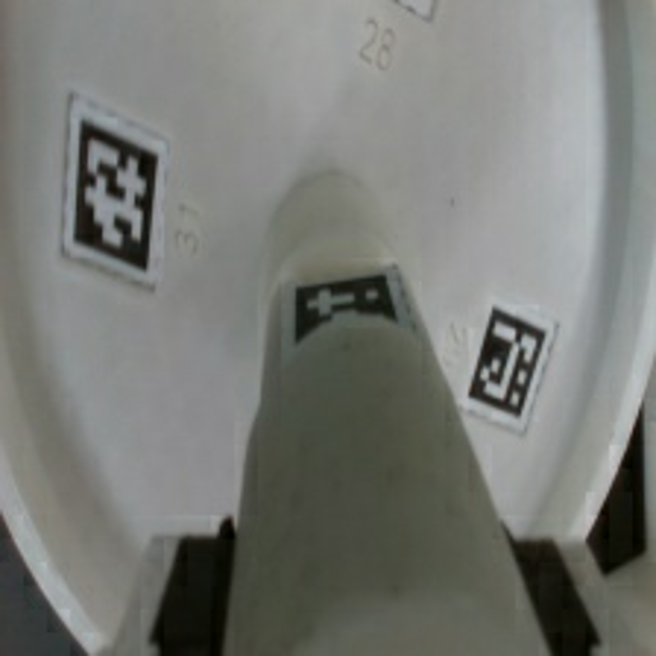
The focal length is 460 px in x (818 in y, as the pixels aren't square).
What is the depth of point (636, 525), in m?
0.18
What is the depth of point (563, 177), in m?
0.14
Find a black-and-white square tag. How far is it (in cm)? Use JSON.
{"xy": [118, 168], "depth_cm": 12.6}
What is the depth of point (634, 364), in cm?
14.7
